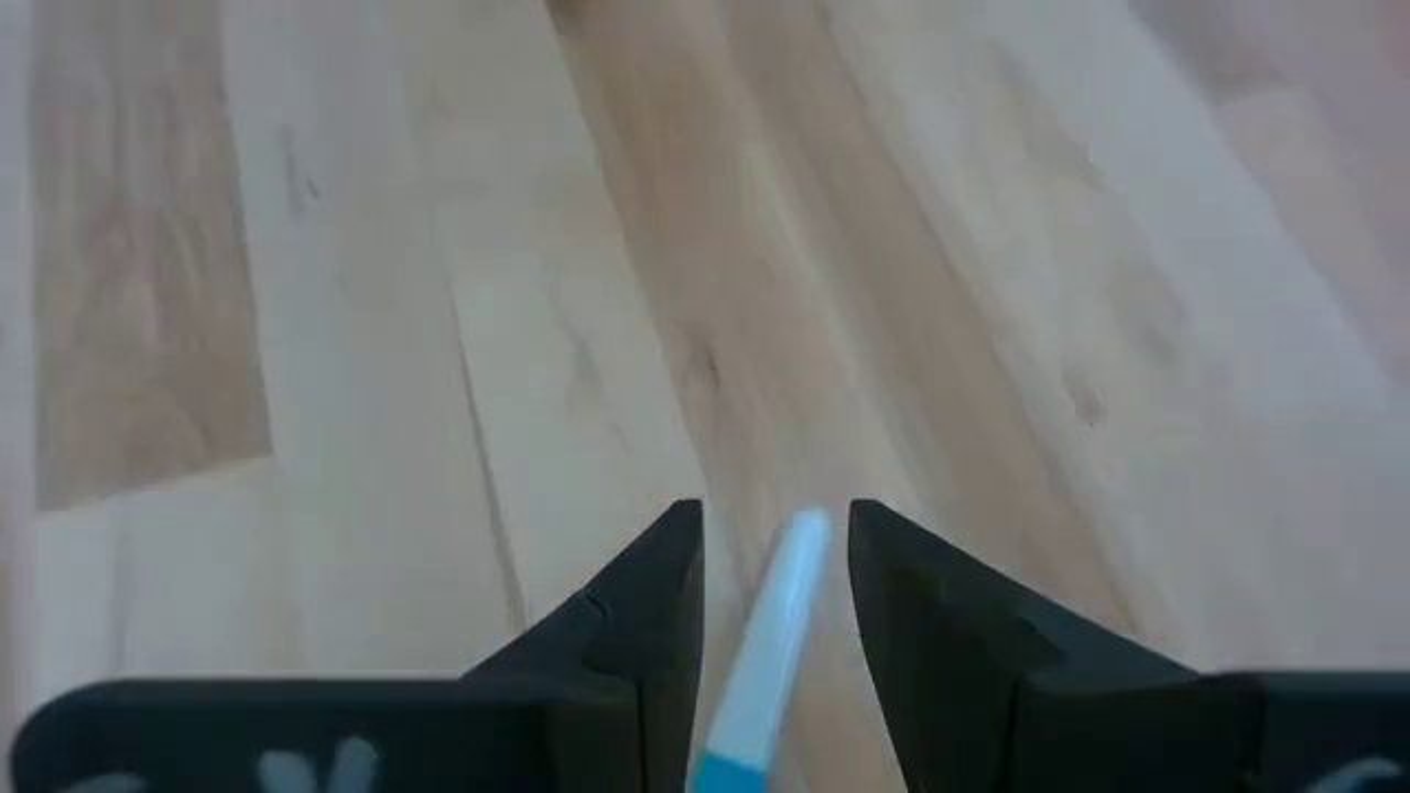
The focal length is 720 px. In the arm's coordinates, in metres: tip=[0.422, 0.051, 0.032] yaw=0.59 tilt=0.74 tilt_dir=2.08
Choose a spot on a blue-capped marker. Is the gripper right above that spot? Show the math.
Blue-capped marker: pixel (769, 628)
Going straight down, the gripper lands at: (741, 566)
Gap right in the picture ≈ 0.005 m
Gap up in the picture ≈ -0.013 m
Picture right, in the arm's axes = (cos(yaw), sin(yaw)) = (cos(0.59), sin(0.59)) = (0.831, 0.556)
Picture up, in the arm's axes = (-sin(yaw), cos(yaw)) = (-0.556, 0.831)
Move = gap right × picture right + gap up × picture up = 0.005 × (0.831, 0.556) + (-0.013) × (-0.556, 0.831) = (0.011, -0.008) m
Target = tip + move = (0.422, 0.051) + (0.011, -0.008) = (0.433, 0.043) m
Length of the move = √(0.011² + (-0.008)²) = 0.014 m
Lined up (within 0.02 m)? 0.014 < 0.02, so yes
